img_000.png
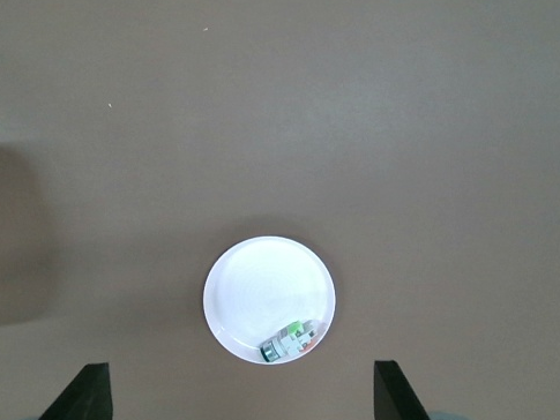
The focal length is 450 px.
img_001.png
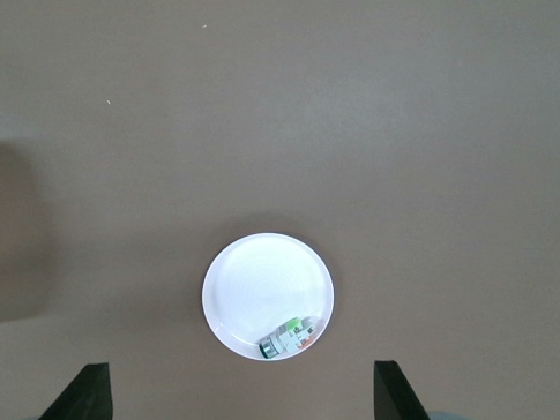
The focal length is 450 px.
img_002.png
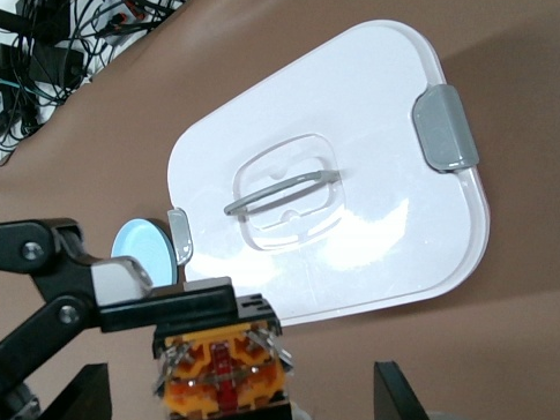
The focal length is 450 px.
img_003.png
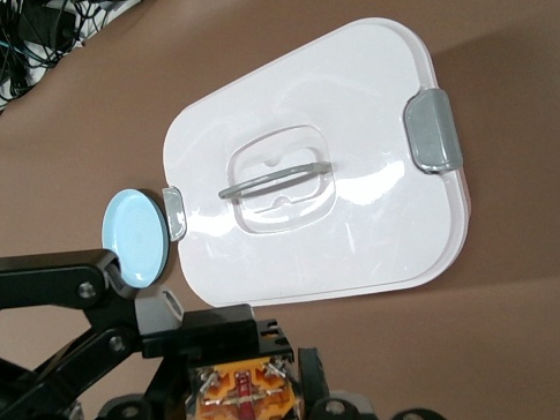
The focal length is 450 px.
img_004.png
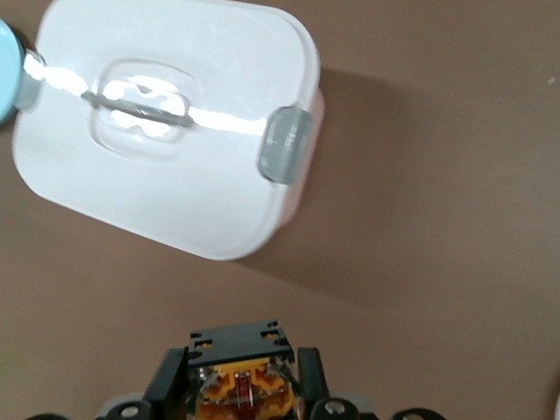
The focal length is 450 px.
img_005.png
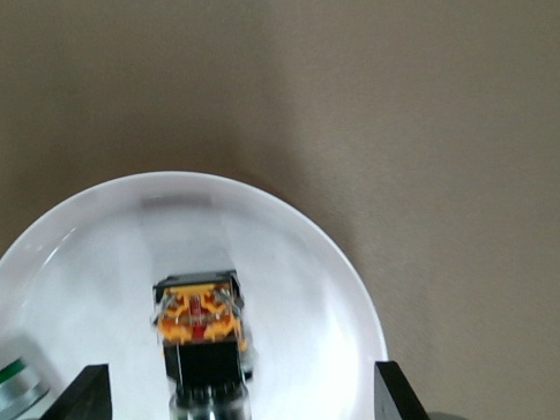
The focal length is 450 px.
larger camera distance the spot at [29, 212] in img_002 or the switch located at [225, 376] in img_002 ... The spot at [29, 212] in img_002
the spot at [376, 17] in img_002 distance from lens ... 53 centimetres
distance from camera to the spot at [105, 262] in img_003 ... 13 centimetres
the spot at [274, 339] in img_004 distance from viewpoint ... 15 centimetres
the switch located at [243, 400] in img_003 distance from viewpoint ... 13 centimetres
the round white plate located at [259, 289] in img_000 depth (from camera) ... 63 centimetres
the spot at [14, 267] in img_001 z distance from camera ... 63 centimetres
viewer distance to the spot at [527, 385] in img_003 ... 46 centimetres
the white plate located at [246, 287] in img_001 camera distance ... 64 centimetres
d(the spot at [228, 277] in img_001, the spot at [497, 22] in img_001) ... 51 centimetres
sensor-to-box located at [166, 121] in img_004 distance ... 43 centimetres
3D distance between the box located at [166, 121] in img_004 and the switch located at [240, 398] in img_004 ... 34 centimetres
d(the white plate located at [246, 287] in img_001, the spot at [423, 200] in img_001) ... 28 centimetres
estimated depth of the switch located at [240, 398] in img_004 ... 13 centimetres
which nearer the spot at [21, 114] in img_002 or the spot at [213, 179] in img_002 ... The spot at [213, 179] in img_002
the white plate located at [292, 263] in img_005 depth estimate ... 20 centimetres
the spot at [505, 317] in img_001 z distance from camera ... 66 centimetres
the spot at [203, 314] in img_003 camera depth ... 14 centimetres
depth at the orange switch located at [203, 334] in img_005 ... 18 centimetres
